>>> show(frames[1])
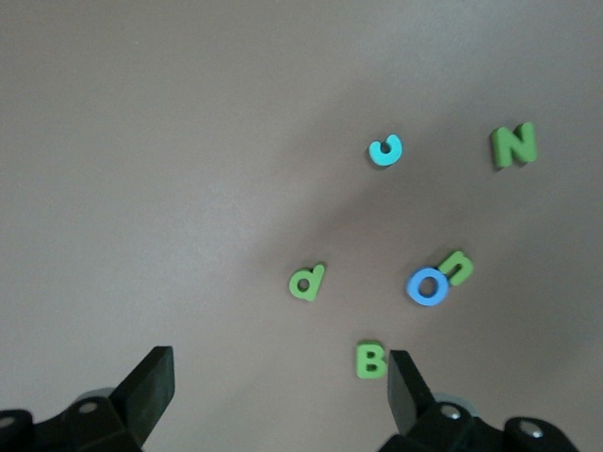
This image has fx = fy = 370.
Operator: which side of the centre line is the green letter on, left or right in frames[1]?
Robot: Right
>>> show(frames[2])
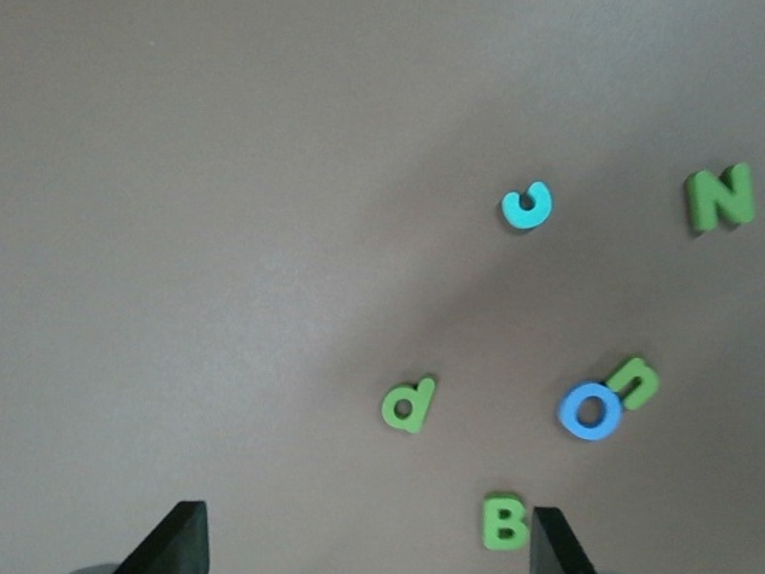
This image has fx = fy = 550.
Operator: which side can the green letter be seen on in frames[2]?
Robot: Right
